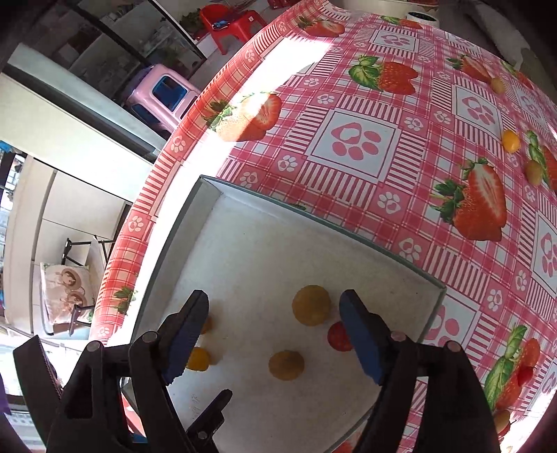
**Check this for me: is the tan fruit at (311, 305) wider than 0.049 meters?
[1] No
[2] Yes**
1

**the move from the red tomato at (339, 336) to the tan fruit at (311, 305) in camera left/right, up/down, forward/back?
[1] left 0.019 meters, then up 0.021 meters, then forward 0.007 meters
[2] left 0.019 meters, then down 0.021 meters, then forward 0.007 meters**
1

